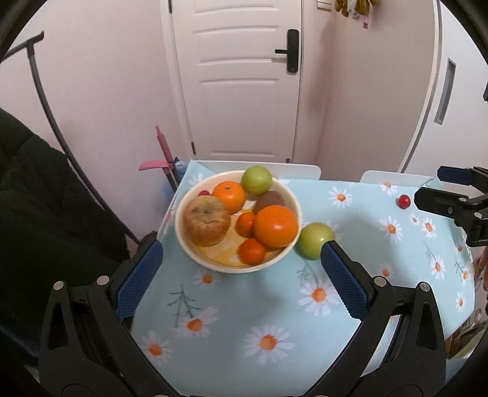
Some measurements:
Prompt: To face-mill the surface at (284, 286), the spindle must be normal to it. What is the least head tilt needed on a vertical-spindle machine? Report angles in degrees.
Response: 0

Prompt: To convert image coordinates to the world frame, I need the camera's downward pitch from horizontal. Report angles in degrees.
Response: 49

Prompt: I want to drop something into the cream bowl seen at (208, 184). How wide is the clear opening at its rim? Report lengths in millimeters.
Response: 185

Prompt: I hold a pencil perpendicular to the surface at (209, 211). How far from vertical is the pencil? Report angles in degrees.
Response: 11

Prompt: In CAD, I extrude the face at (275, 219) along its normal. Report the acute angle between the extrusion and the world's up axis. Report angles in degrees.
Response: 8

